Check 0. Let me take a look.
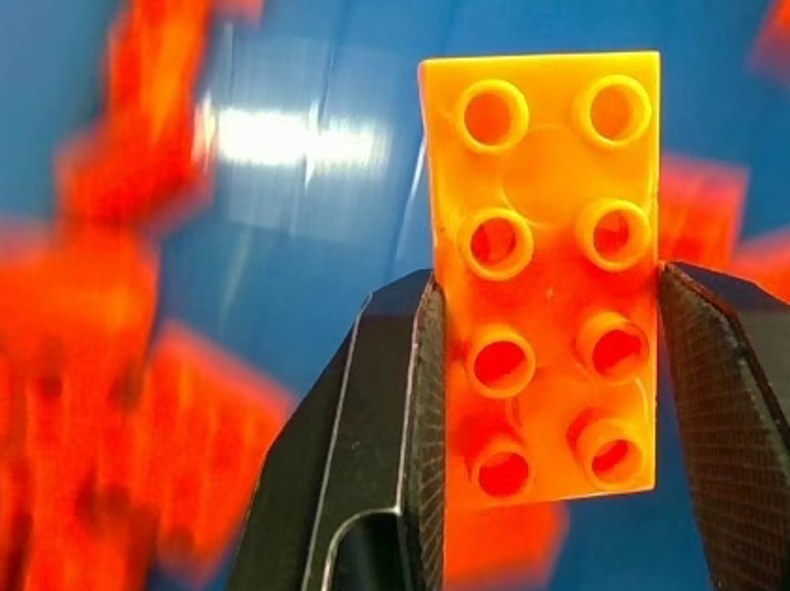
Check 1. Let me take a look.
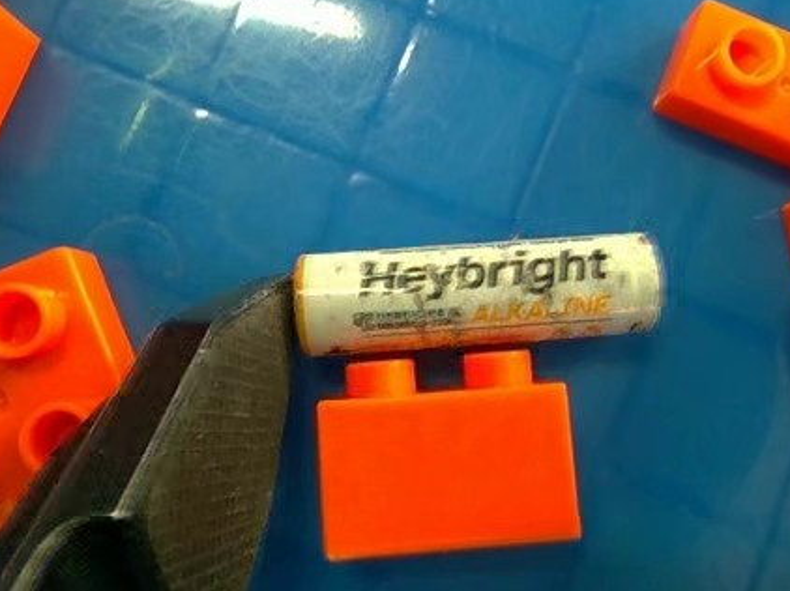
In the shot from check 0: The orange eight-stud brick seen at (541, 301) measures 2.8 centimetres across.
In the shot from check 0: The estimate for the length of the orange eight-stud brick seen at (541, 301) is 5.8 centimetres.
